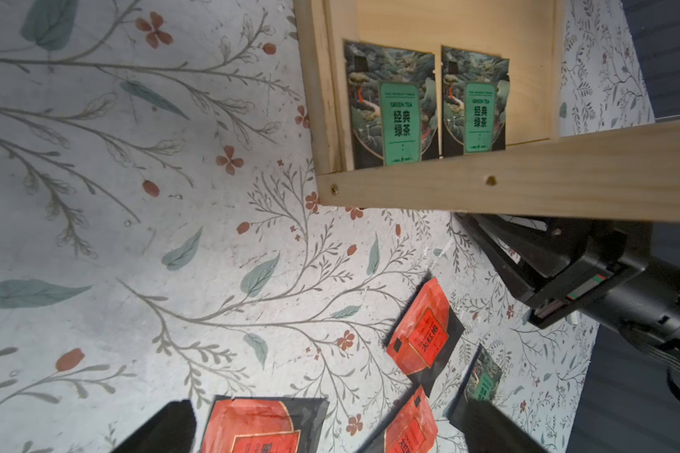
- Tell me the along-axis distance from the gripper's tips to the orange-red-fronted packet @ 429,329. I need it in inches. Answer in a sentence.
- Along where the gripper points, the separation between its tips and the orange-red-fronted packet @ 429,329 is 5.7 inches.
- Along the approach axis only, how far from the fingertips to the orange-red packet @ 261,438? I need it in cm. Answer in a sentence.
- Counting only the direction the gripper points, the orange-red packet @ 261,438 is ahead of the jaw tips by 5.6 centimeters.
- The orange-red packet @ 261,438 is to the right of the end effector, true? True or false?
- False.
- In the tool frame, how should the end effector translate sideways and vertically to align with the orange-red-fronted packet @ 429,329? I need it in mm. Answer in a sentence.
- The alignment correction needed for the orange-red-fronted packet @ 429,329 in the tool frame is 97 millimeters to the right and 93 millimeters down.
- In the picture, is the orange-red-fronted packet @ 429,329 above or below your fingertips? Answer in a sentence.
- In the picture, the orange-red-fronted packet @ 429,329 is above the fingertips.
